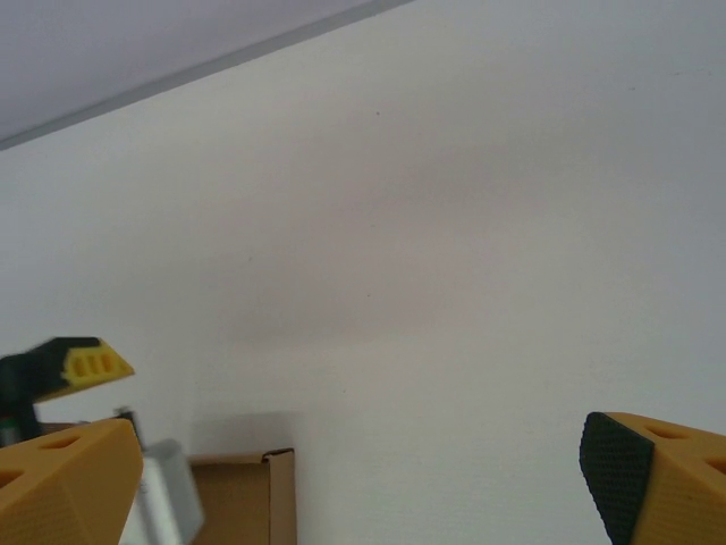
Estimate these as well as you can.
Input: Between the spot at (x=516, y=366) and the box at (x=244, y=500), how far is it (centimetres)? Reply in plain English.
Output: 21.8 centimetres or so.
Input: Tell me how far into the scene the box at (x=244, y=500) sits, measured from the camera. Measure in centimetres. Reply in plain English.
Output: About 32.2 centimetres.
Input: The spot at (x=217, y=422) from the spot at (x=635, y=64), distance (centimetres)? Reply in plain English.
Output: About 41.8 centimetres apart.
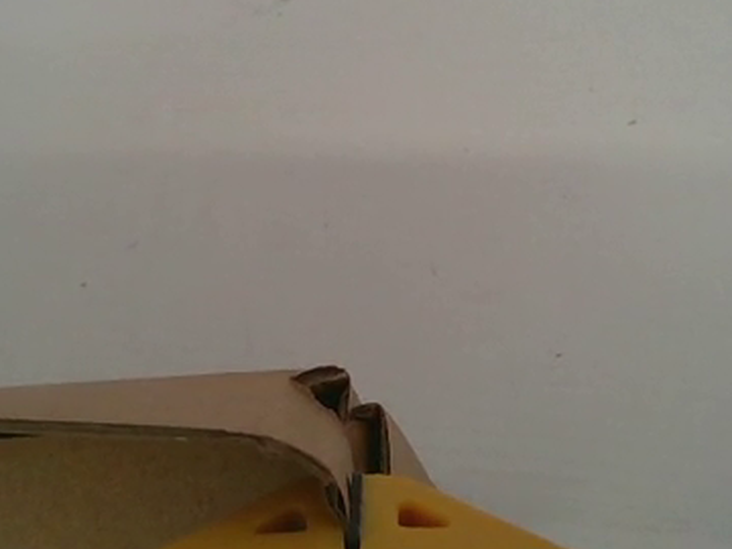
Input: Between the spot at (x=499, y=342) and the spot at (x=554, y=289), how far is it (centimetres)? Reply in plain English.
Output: 2.1 centimetres or so.
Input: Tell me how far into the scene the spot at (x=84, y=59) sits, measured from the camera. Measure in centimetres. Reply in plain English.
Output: About 26.3 centimetres.
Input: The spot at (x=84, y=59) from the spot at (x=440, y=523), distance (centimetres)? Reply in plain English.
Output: About 23.1 centimetres apart.
